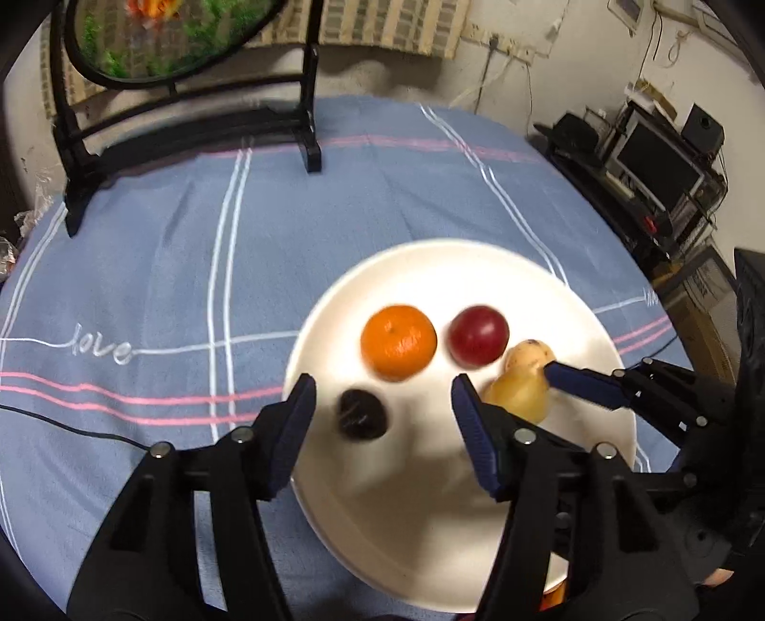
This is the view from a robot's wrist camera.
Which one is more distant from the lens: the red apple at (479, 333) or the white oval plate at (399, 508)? red apple
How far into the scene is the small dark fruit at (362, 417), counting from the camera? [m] 0.14
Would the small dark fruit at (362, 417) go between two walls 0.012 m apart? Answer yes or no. no
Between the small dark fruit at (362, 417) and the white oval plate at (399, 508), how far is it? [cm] 6
